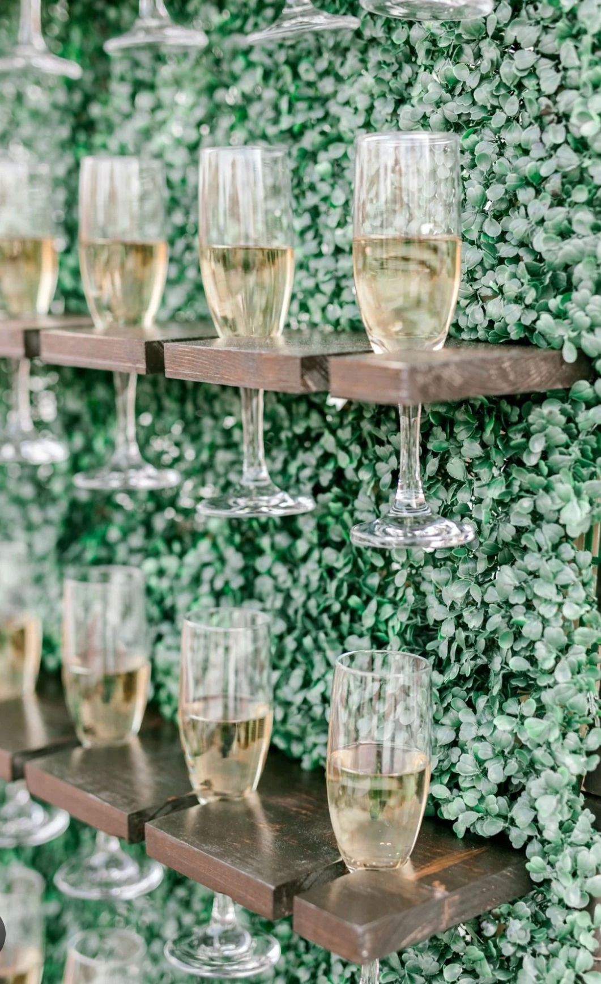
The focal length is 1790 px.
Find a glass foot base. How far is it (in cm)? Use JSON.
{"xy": [256, 503], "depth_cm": 94.4}
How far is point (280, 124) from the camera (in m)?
1.02
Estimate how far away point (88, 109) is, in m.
1.19
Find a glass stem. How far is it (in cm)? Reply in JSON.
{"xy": [409, 465], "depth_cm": 88.2}
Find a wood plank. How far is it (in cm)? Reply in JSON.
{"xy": [454, 373], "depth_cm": 79.4}
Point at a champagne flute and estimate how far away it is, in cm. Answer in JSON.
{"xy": [409, 295], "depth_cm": 81.9}
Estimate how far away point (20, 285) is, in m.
1.07
